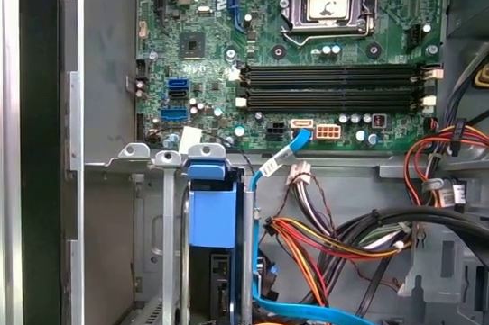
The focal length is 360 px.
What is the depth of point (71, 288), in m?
0.167
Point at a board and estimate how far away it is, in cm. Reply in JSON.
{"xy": [406, 5], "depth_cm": 28.4}
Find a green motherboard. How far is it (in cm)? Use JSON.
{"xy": [250, 64], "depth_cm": 29.9}
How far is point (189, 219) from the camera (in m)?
0.169
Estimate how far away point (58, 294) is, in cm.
16.1
